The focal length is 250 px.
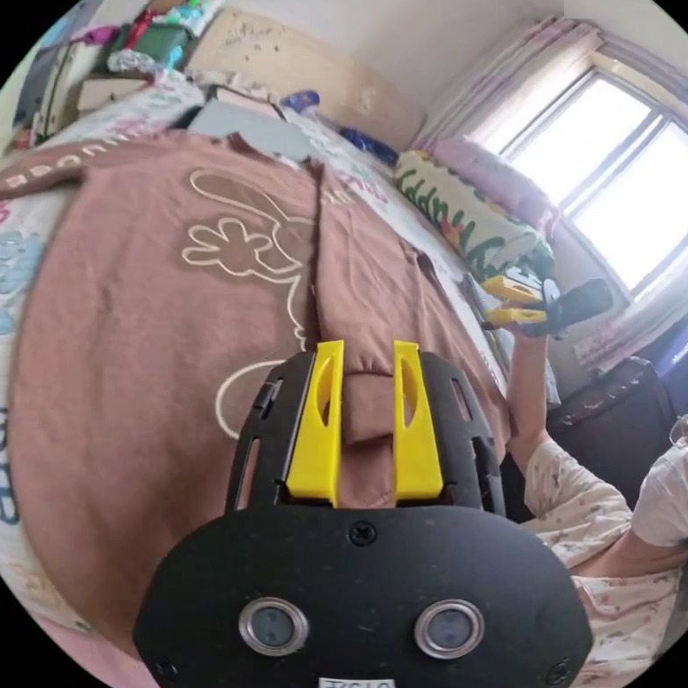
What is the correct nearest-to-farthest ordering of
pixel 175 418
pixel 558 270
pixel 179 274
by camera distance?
pixel 175 418 < pixel 179 274 < pixel 558 270

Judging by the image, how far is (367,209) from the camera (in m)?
0.662

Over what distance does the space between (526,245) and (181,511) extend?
140.2 centimetres

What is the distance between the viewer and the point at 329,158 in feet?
3.317

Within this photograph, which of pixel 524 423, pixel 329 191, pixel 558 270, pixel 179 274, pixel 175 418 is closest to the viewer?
pixel 175 418

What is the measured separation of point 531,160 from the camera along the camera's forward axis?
1557 millimetres

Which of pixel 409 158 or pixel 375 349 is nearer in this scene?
pixel 375 349

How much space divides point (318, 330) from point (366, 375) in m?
0.094

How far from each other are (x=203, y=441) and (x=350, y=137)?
2612mm

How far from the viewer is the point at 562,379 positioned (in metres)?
1.238

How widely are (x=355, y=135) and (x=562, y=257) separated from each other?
2.084 m

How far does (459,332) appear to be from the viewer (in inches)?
21.30

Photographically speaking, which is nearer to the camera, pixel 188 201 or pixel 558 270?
pixel 188 201

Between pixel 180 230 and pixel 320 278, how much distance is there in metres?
0.215

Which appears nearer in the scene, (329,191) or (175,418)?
(175,418)

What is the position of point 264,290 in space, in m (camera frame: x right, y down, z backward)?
(-0.104, -0.068, -0.310)

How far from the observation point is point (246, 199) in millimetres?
388

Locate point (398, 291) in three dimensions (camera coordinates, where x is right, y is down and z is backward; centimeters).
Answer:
(10.6, -10.2, -46.9)

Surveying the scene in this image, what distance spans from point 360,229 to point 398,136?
2805 millimetres

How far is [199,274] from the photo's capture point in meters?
0.267

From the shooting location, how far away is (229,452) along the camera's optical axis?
0.622 ft

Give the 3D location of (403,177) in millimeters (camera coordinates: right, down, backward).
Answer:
(389, -1165, -1469)

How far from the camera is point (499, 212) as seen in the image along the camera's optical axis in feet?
3.402
